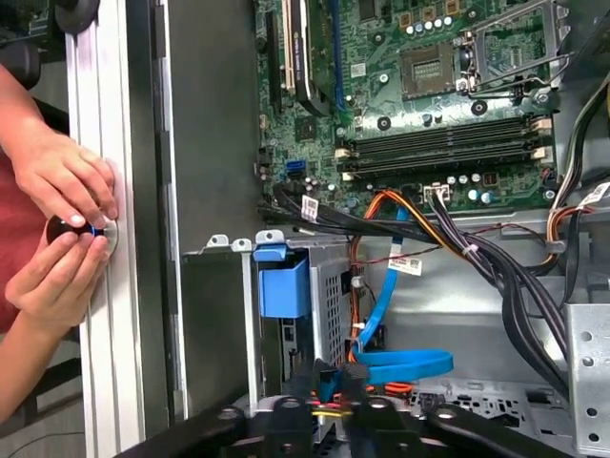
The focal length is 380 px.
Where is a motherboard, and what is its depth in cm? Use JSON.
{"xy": [369, 109], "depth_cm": 33.3}
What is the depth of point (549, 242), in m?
0.263
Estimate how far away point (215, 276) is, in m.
0.292
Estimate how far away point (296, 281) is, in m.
0.206
